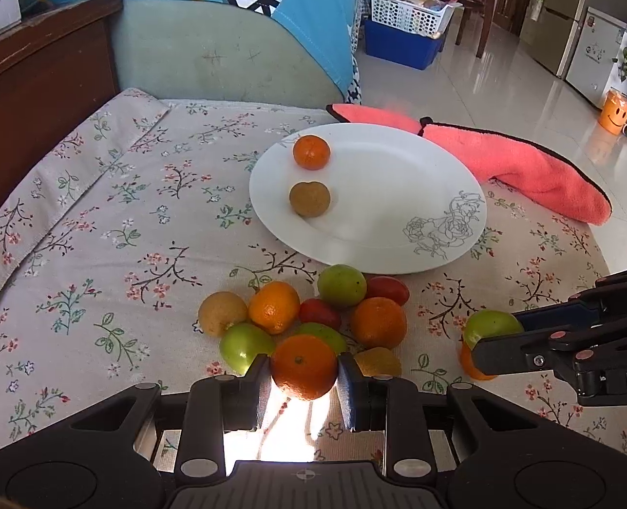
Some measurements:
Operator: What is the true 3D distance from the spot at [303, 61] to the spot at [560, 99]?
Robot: 2304 mm.
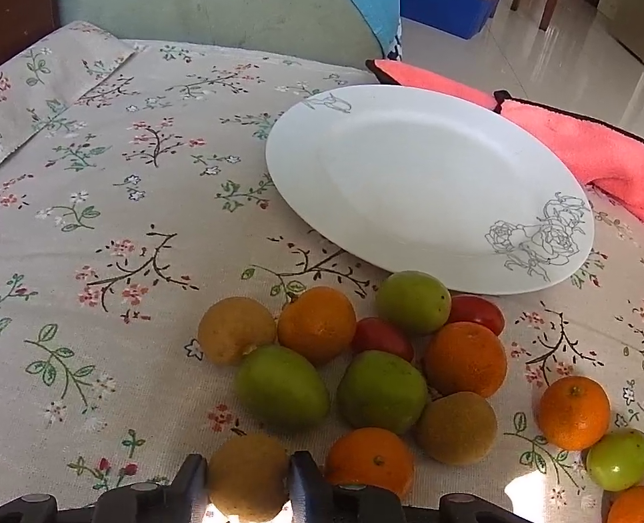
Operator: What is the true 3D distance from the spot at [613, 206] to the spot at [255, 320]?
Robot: 323 mm.
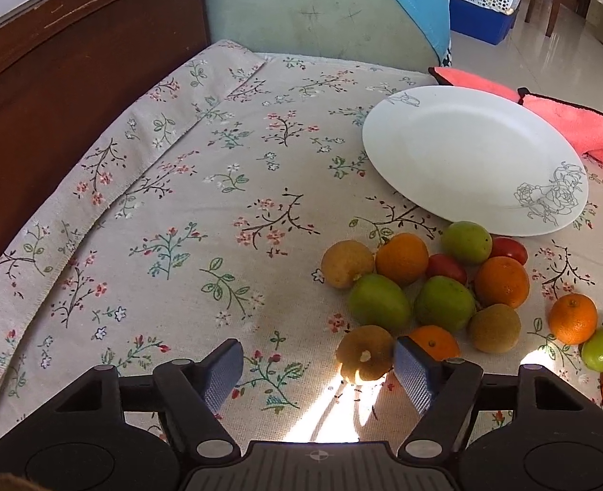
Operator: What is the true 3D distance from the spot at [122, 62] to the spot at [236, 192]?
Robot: 187 mm.
